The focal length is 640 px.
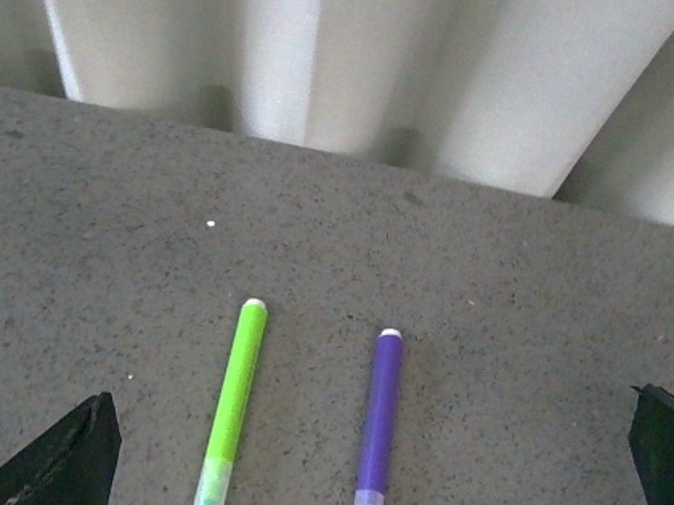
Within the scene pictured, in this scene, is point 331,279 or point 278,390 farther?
point 331,279

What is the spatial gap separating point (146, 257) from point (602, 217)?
0.324 m

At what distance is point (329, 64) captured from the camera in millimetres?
392

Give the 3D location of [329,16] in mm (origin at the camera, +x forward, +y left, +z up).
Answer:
(360, 4, 131)

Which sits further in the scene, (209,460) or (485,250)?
(485,250)

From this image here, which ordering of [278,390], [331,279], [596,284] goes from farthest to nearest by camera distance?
[596,284], [331,279], [278,390]

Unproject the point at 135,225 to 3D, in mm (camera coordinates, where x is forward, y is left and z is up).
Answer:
(409, 130, 17)

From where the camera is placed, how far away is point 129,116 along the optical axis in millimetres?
457

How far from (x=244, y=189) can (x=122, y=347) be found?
137mm

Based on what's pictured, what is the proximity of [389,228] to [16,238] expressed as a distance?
0.789ft

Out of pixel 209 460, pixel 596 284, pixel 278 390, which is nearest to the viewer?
pixel 209 460

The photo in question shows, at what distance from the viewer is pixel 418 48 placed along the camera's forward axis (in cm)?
39.9

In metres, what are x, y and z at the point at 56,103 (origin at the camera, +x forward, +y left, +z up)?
(0.454, 0.201, 0.107)

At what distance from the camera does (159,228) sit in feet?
1.349

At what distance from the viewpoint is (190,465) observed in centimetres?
33.2

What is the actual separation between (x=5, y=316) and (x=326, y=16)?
251mm

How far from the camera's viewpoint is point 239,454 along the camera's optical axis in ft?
1.117

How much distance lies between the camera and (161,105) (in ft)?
1.550

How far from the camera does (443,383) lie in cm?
38.3

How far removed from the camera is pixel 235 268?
0.404m

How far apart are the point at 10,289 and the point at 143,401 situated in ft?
0.358

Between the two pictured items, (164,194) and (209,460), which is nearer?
(209,460)

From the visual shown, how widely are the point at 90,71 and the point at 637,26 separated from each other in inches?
13.15
